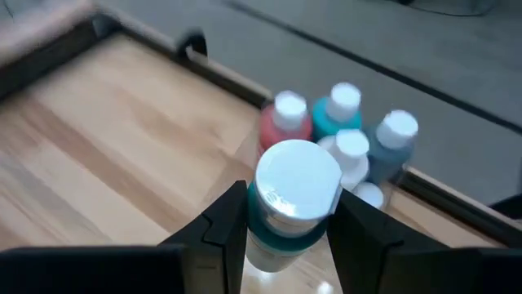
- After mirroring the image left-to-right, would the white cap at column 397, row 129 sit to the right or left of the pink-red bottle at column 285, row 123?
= left
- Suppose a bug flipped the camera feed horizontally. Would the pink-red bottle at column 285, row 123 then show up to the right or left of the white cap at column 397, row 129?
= right
